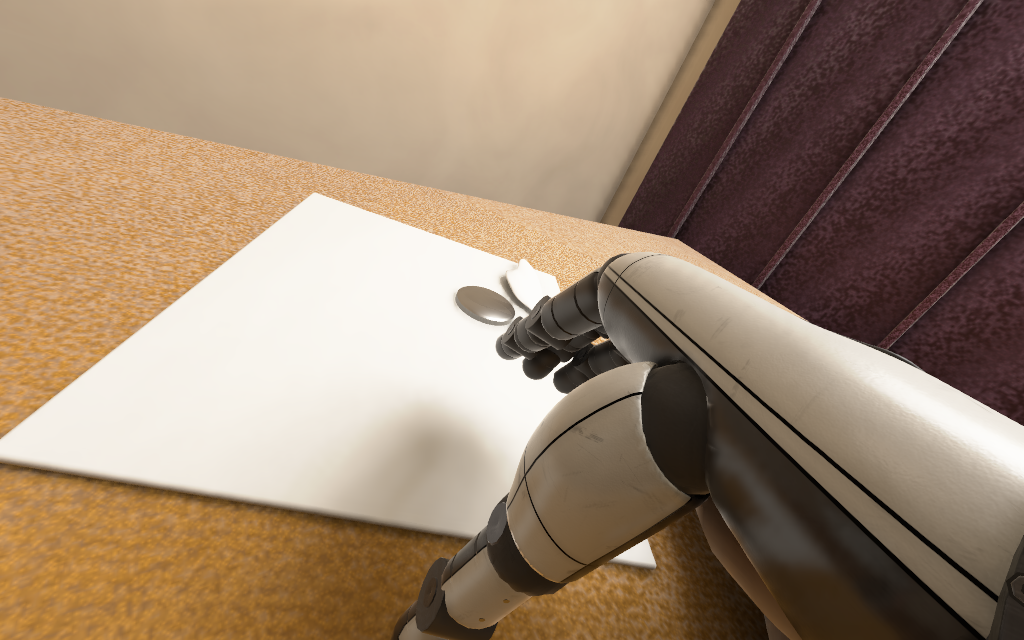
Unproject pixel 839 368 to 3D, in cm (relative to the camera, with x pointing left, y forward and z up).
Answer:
(-6.1, 7.8, -0.9)

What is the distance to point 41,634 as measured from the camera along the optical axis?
153 mm

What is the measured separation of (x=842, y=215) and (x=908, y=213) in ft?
0.45

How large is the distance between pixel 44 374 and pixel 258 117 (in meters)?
0.98

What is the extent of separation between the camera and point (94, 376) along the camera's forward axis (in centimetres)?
23.3

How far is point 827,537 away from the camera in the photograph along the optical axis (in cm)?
6.5

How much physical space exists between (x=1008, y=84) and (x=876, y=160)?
0.817 feet

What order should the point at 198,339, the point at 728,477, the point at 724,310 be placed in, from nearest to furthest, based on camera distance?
the point at 728,477 < the point at 724,310 < the point at 198,339

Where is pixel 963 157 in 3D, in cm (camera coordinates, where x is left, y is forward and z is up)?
(-107.2, 99.2, 38.6)

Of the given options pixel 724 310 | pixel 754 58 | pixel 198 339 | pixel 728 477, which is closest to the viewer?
pixel 728 477

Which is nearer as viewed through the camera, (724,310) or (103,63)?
(724,310)

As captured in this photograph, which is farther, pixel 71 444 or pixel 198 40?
pixel 198 40

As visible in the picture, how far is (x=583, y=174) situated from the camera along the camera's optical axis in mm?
1672

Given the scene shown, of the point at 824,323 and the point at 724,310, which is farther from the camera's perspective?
the point at 824,323

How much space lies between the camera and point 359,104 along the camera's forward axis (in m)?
1.09

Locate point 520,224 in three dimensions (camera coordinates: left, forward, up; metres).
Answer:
(-0.017, 0.828, 0.189)

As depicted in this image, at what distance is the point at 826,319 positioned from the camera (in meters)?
1.20

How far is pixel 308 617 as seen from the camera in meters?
0.19

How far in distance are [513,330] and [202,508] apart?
7.21 inches

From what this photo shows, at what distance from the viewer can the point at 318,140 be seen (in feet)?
3.59

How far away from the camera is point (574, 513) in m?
0.11

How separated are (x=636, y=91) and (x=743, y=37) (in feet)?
1.17

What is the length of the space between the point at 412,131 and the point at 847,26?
124.4 cm
